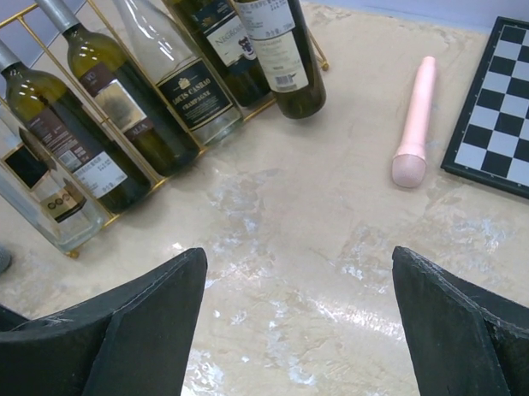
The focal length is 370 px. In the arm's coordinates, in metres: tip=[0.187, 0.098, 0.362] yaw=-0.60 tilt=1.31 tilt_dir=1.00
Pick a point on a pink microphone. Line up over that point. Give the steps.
Pink microphone: pixel (407, 162)
Going straight down, the gripper lands at: (336, 367)
Error right in the picture ≈ 0.111 m
Error up in the picture ≈ 0.248 m
Picture right, in the arm's axes = (cos(yaw), sin(yaw)) = (cos(-0.60), sin(-0.60)) = (0.825, -0.565)
Picture up, in the arm's axes = (-sin(yaw), cos(yaw)) = (0.565, 0.825)
Move = error right * picture right + error up * picture up = 0.111 * (0.825, -0.565) + 0.248 * (0.565, 0.825) = (0.232, 0.142) m
Target = tip + move = (0.187, 0.098) + (0.232, 0.142) = (0.419, 0.240) m
Length of the move = sqrt(0.232^2 + 0.142^2) = 0.272 m
Lined up before moving (within 0.02 m)? 0.272 >= 0.02, so no
